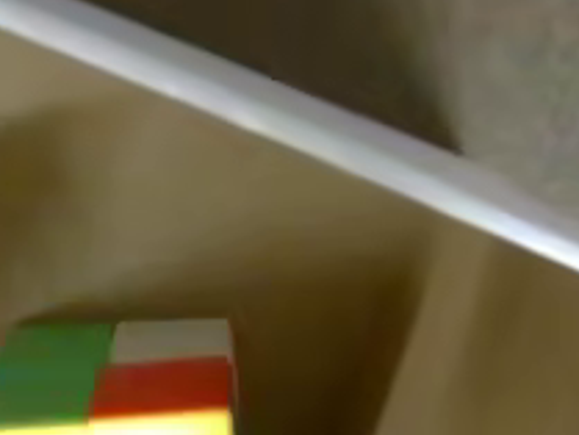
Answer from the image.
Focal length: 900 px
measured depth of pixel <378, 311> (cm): 19.9
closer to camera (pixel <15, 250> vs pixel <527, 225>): pixel <527, 225>
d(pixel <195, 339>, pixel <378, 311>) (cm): 4.2
